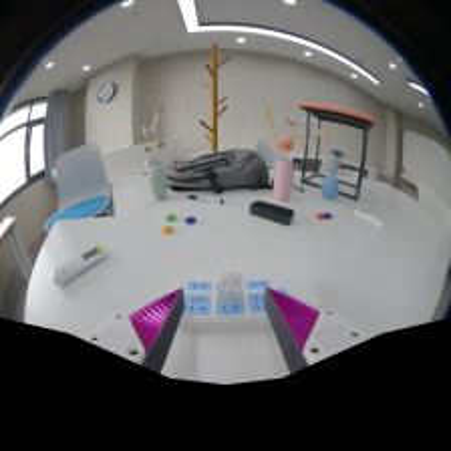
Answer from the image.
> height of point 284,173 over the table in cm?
10.9
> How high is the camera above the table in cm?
23.4
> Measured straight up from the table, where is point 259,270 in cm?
0.0
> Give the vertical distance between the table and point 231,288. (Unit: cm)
5.9
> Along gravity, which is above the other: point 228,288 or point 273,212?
point 228,288
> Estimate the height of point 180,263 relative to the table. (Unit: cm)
0.0
